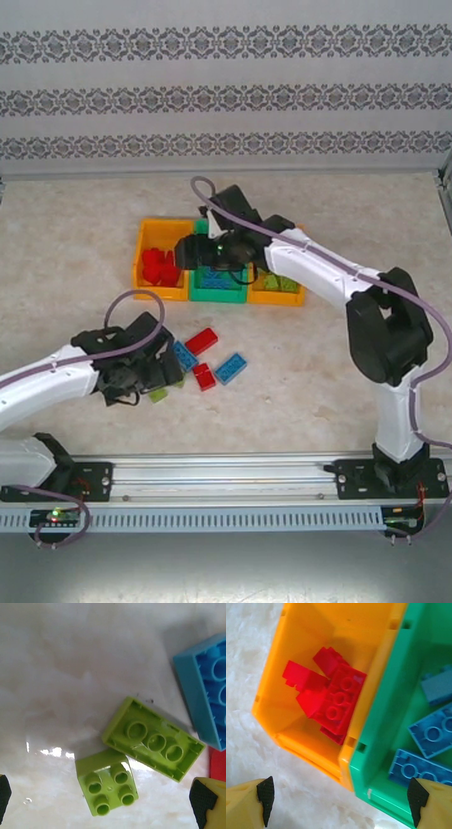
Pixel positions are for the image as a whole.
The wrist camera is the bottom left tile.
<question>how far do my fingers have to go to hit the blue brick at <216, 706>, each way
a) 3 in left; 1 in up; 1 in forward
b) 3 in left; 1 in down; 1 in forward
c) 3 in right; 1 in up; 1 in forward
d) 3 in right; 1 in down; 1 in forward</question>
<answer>c</answer>
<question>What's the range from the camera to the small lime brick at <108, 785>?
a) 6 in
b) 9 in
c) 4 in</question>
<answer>c</answer>
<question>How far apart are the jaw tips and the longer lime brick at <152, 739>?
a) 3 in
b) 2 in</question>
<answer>b</answer>
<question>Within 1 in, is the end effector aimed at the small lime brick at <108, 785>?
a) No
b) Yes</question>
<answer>b</answer>
